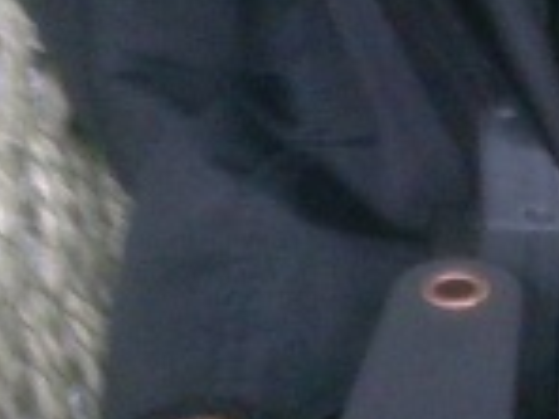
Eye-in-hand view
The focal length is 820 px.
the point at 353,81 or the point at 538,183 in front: the point at 538,183
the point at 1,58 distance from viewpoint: 12 centimeters
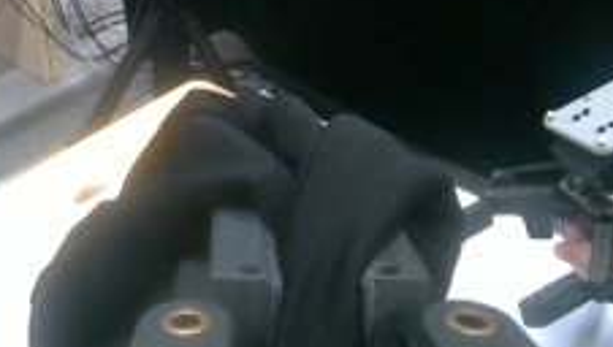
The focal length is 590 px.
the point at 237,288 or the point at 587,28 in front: the point at 237,288
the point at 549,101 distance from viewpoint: 125 centimeters
